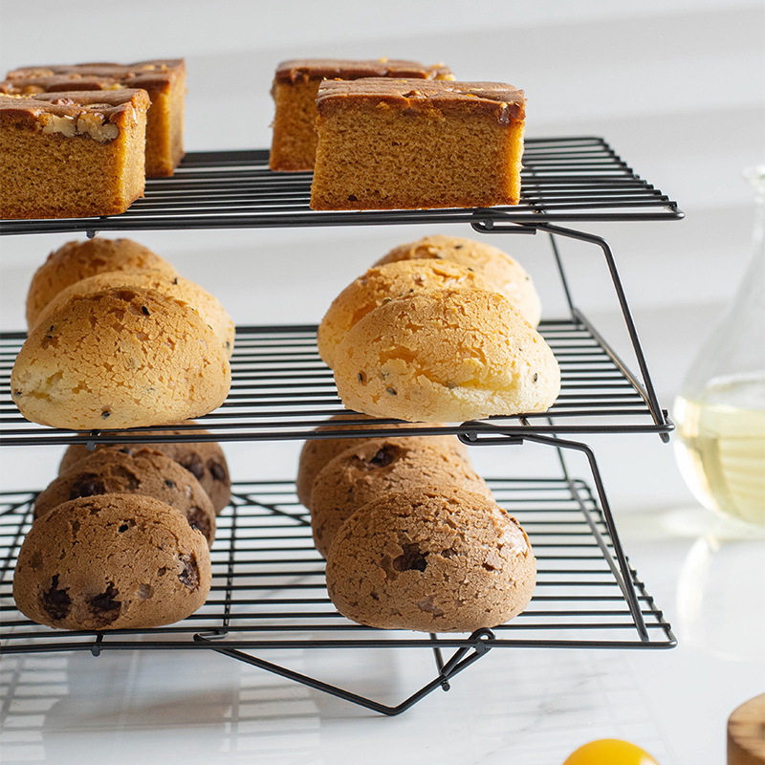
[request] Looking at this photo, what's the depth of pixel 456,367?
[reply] It's roughly 65.5 centimeters from the lens.
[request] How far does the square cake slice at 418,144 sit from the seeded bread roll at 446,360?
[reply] Close to 8.0 centimeters.
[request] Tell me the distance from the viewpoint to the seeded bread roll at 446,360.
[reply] The depth is 65.6 centimeters.
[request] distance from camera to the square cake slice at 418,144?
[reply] Somewhere near 66.3 centimeters.
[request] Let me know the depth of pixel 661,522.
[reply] It's 87.5 centimeters away.
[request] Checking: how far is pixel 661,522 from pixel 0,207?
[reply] They're about 36.7 centimeters apart.
